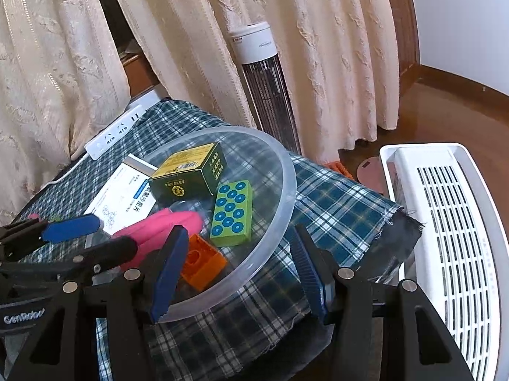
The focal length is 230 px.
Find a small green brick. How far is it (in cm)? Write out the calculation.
Location: (232, 216)
Opposite edges: (213, 212), (251, 214)
Apparent size = sqrt((251 - 213)^2 + (214 - 212)^2) = 38 px
Physical size ≈ 3.3 cm
Depth = focal length * physical size / apparent size = 230 * 3.3 / 38 = 20.0 cm
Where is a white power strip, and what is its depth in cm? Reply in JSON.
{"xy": [96, 146], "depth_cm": 47.3}
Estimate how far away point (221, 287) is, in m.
0.119
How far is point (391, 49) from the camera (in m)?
0.870
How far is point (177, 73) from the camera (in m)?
0.592
